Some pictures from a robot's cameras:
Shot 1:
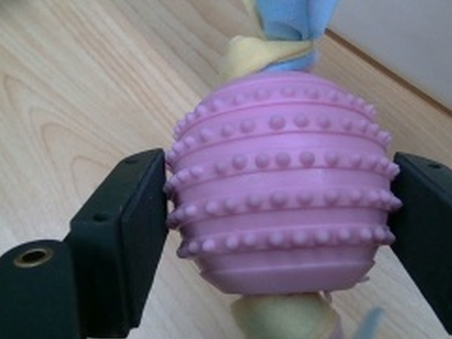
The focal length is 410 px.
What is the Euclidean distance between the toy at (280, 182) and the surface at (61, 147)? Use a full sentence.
From the toy at (280, 182) to the surface at (61, 147) it is 18.3 centimeters.
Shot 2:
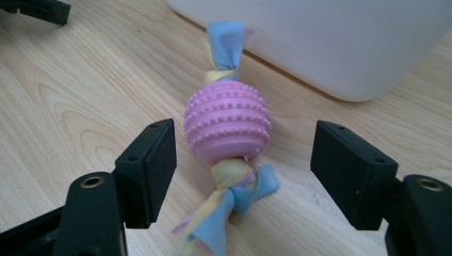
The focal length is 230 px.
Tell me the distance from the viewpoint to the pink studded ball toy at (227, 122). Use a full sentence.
The depth at the pink studded ball toy at (227, 122) is 12.9 centimeters.
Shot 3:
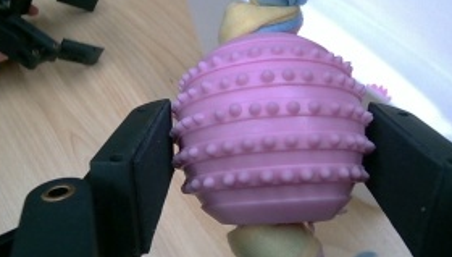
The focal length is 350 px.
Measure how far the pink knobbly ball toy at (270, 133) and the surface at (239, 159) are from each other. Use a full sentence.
The Euclidean distance from the pink knobbly ball toy at (270, 133) to the surface at (239, 159) measures 0.8 centimeters.
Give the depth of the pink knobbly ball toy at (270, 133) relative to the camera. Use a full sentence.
From the look of it, the pink knobbly ball toy at (270, 133) is 6.8 centimeters from the camera.
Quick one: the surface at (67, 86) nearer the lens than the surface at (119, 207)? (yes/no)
no
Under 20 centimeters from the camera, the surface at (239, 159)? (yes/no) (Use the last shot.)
yes
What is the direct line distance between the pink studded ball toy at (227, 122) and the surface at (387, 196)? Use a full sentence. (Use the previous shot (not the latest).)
Measured point to point, the pink studded ball toy at (227, 122) and the surface at (387, 196) are 7.9 centimeters apart.
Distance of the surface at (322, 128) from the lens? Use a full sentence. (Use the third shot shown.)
The distance from the camera to the surface at (322, 128) is 7.1 centimeters.
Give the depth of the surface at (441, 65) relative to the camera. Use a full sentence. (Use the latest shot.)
Looking through the camera, the surface at (441, 65) is about 32.0 centimeters away.
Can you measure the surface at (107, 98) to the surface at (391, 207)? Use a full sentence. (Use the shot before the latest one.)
The surface at (107, 98) and the surface at (391, 207) are 21.3 centimeters apart.
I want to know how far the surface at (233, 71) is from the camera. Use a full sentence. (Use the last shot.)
Along the camera's viewing axis, the surface at (233, 71) is 7.7 centimeters out.
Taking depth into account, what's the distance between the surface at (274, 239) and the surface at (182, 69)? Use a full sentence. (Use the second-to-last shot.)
distance from the surface at (274, 239) to the surface at (182, 69) is roughly 16.1 centimeters
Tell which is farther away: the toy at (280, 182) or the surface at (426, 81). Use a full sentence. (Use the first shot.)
Between the surface at (426, 81) and the toy at (280, 182), the one that lies farther from the camera is the surface at (426, 81).
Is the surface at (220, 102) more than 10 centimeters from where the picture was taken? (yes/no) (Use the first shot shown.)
no
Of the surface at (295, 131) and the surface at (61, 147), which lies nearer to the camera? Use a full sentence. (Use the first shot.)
In the depth comparison of the surface at (295, 131) and the surface at (61, 147), the closer one is the surface at (295, 131).
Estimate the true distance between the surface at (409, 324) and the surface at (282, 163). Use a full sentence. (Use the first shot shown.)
The distance from the surface at (409, 324) to the surface at (282, 163) is 14.0 centimeters.
